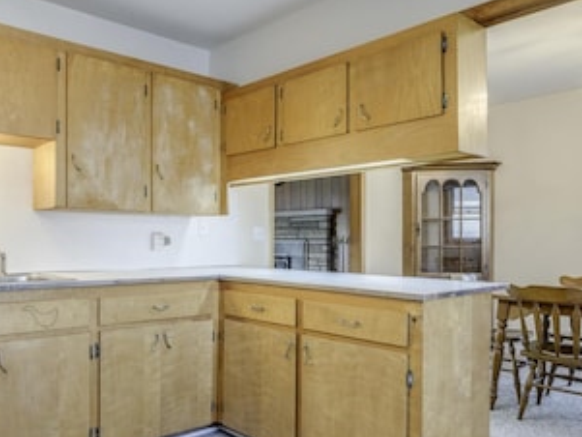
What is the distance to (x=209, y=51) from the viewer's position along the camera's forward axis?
3862 mm

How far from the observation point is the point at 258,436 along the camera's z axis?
2713 millimetres

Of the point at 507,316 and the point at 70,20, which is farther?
the point at 507,316

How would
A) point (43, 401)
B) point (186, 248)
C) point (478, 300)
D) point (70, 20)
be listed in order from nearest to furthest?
point (43, 401) < point (478, 300) < point (70, 20) < point (186, 248)

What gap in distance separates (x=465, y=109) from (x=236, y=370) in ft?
5.70

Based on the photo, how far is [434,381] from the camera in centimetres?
222

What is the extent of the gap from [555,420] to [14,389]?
128 inches

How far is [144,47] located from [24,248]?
5.25ft

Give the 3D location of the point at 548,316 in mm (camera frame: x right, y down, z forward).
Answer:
(1564, 644, 3667)

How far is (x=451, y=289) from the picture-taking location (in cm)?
239

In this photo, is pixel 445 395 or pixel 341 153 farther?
pixel 341 153

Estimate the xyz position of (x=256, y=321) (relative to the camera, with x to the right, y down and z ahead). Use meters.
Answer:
(-0.21, 0.57, 2.77)

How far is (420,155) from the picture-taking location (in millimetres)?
2654

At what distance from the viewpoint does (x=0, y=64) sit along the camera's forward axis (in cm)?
233

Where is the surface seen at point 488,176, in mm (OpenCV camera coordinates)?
(1870, -387, 5750)

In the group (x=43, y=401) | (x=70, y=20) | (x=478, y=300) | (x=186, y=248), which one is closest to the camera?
(x=43, y=401)

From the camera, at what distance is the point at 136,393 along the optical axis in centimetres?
250

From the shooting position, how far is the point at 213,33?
3.57m

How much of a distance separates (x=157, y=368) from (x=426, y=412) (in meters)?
1.31

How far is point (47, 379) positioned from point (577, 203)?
5.01 metres

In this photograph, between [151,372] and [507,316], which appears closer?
[151,372]

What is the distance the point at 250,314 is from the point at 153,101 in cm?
141

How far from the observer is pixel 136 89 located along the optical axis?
2.94 m
